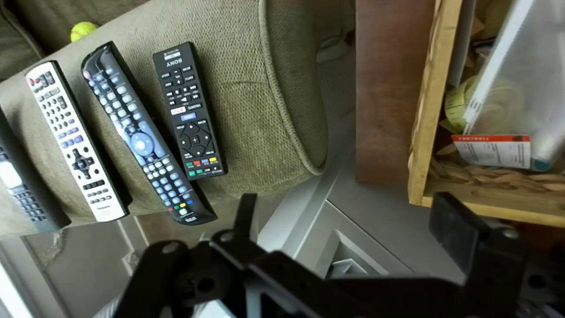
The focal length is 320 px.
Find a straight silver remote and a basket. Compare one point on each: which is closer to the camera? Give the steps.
Straight silver remote: at (76, 144), depth ≈ 37.7 cm
Basket: at (434, 102), depth ≈ 27.0 cm
Comparison: 27.0 < 37.7
Answer: basket
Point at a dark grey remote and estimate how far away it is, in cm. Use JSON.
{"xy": [26, 185], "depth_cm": 43.7}
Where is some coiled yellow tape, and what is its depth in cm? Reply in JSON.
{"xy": [457, 104], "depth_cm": 31.6}
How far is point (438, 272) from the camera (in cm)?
40.4
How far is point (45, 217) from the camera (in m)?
0.453
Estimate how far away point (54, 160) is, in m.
0.432
